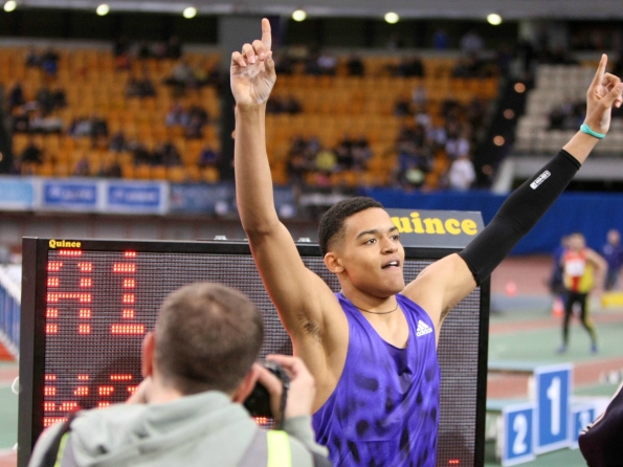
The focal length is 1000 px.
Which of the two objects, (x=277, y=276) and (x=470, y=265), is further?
(x=470, y=265)

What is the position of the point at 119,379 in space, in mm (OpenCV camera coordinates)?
(-838, 640, 4404)

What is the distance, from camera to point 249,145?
2.93m

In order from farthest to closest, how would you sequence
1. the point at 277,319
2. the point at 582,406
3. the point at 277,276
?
the point at 582,406 → the point at 277,319 → the point at 277,276

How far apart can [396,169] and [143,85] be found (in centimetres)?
858

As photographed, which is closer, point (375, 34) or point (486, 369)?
point (486, 369)

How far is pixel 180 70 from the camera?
102 feet

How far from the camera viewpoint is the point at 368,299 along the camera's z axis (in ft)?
11.1

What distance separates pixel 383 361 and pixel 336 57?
29.9m

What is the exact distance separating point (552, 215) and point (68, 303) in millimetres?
20877

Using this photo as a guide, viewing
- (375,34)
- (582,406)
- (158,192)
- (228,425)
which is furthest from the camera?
(375,34)

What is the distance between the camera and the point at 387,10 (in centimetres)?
3083

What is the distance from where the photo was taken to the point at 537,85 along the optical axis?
3004cm

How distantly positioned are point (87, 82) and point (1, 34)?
4.65m

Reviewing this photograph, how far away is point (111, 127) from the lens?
96.2 feet

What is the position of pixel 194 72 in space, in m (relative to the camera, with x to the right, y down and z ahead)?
(-3.64, -5.00, 31.20)

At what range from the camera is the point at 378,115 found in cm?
3012

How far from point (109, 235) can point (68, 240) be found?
22.5m

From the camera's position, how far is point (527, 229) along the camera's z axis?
373 centimetres

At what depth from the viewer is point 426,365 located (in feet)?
10.9

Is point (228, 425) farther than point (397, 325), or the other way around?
point (397, 325)

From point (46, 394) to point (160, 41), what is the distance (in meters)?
31.0

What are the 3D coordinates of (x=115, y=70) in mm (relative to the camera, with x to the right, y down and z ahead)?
(-6149, -5118, 31618)
